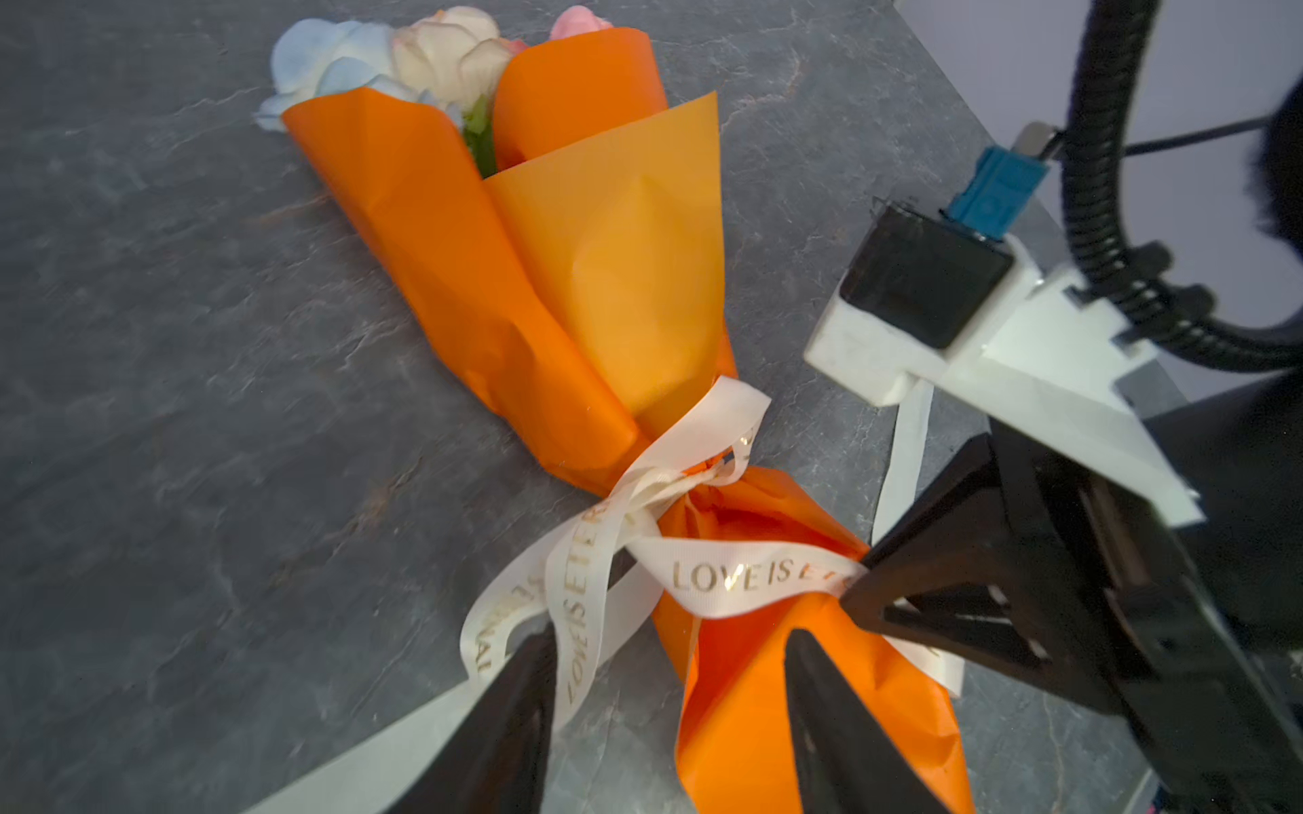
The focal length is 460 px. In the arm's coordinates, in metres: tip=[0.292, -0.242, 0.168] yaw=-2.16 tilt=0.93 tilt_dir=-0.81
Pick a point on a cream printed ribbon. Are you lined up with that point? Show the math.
Cream printed ribbon: pixel (721, 578)
Where the gripper would land, going straight down: (585, 649)
Gap right in the picture: about 0.044 m
Gap up in the picture: about 0.022 m
Picture right, in the arm's axes = (cos(yaw), sin(yaw)) = (cos(-2.16), sin(-2.16)) = (-0.556, -0.831)
Picture up, in the arm's axes = (-sin(yaw), cos(yaw)) = (0.831, -0.556)
Move = gap right * picture right + gap up * picture up = 0.044 * (-0.556, -0.831) + 0.022 * (0.831, -0.556) = (-0.006, -0.049) m
Target = tip + move = (0.292, -0.242) + (-0.006, -0.049) = (0.286, -0.291) m
Distance to move = sqrt((-0.006)^2 + (-0.049)^2) = 0.049 m
Lined up (within 0.02 m)? 0.049 >= 0.02, so no
